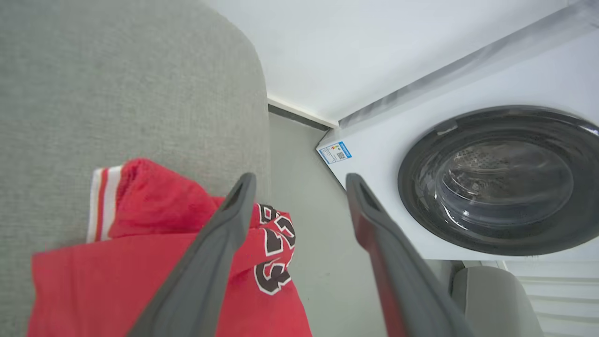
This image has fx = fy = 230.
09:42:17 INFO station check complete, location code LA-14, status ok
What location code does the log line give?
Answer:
The location code is LA-14.
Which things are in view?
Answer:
There is a red cloth item, a large grey padded surface, a white washing machine with a dark round door, a small blue and white label, and two gripper fingers.
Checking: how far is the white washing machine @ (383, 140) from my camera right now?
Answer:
It's roughly 23.8 inches from the lens.
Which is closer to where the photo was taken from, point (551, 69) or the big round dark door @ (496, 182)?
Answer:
point (551, 69)
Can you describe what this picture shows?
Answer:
A gripper's two dark fingers are near a red cloth item lying against a soft grey surface, with a white front-loading washing machine to the right.
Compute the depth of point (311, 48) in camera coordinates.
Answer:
19.9 inches or so.
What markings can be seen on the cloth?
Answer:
It has black and white lettering or figures, and a white stripe near one edge.
